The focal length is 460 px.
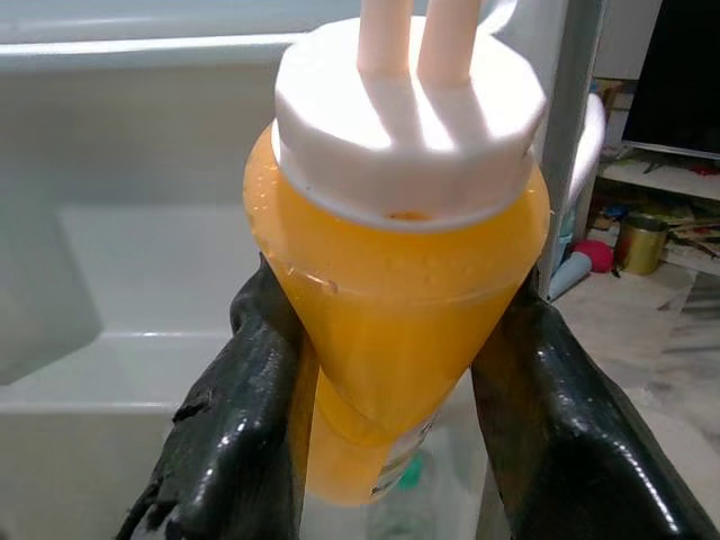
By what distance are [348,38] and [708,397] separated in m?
1.360

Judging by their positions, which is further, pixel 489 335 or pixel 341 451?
pixel 341 451

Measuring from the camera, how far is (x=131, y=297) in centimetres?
31.6

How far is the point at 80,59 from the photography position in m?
0.211

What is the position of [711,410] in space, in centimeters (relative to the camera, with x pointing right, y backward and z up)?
(81.3, -104.6, -33.9)

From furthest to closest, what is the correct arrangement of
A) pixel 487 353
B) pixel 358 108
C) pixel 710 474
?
pixel 710 474 → pixel 487 353 → pixel 358 108

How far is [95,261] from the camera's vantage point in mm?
304

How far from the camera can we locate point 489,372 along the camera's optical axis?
79 millimetres

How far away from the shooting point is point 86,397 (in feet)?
0.928

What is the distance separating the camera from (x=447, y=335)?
0.066m

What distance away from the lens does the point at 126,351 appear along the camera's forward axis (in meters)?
0.314

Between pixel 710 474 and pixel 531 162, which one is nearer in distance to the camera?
pixel 531 162

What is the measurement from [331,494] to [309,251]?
0.096 meters

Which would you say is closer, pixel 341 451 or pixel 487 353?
pixel 487 353

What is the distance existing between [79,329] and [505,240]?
1.146 ft

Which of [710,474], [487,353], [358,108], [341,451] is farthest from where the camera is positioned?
[710,474]

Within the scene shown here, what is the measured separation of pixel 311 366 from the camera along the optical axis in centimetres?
7.1

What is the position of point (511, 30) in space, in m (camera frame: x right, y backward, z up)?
(0.054, -0.160, 0.082)

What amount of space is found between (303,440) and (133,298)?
0.288m

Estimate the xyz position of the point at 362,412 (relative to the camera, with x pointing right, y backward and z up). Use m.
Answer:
(0.001, -0.091, -0.030)

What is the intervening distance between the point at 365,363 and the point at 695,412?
1281mm

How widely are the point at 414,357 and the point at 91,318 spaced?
1.073 feet

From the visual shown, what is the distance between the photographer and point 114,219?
28.6cm
